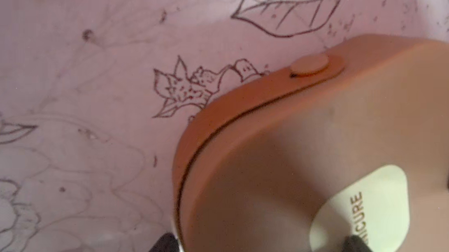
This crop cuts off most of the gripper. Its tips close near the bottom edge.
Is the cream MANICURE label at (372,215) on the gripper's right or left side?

right

